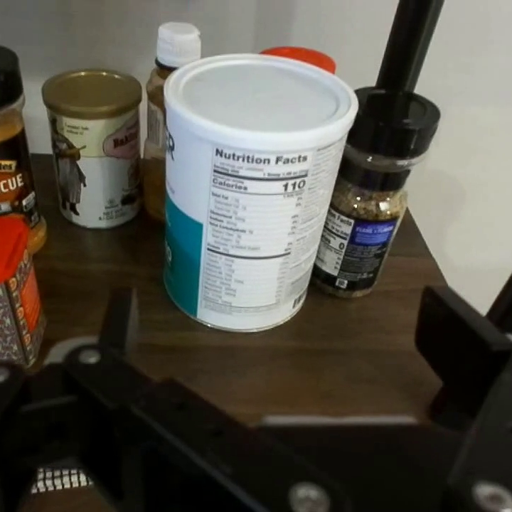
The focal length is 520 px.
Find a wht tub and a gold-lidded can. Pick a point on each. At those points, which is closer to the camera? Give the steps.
Wht tub: at (261, 111), depth ≈ 26.8 cm
Gold-lidded can: at (90, 97), depth ≈ 35.9 cm
Compare the depths: 26.8 < 35.9
Answer: wht tub
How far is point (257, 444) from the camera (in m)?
0.079
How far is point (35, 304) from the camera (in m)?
0.308
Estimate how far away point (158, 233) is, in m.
0.412
